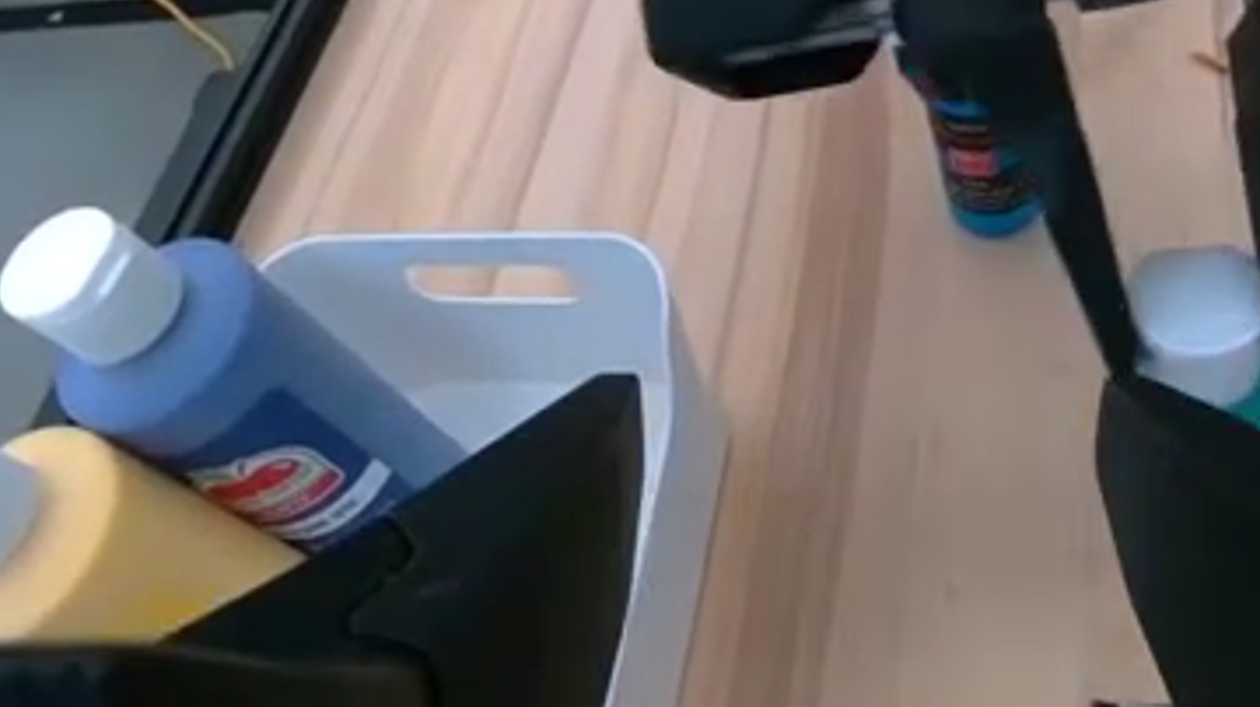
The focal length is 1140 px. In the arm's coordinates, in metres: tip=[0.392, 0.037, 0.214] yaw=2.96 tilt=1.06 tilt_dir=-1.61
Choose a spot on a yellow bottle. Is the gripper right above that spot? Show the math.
Yellow bottle: pixel (47, 544)
Where the gripper would land: below the picture
Error right in the picture ≈ -0.182 m
Error up in the picture ≈ 0.042 m
Picture right, in the arm's axes = (cos(yaw), sin(yaw)) = (cos(2.96), sin(2.96)) = (-0.984, 0.181)
Picture up, in the arm's axes = (-sin(yaw), cos(yaw)) = (-0.181, -0.984)
Move = error right × picture right + error up × picture up = -0.182 × (-0.984, 0.181) + 0.042 × (-0.181, -0.984) = (0.171, -0.074) m
New position = tip + move = (0.392, 0.037) + (0.171, -0.074) = (0.563, -0.037) m
Distance to move = √(0.171² + (-0.074)²) = 0.186 m
Lined up (within 0.02 m)? 0.186 ≥ 0.02, so no
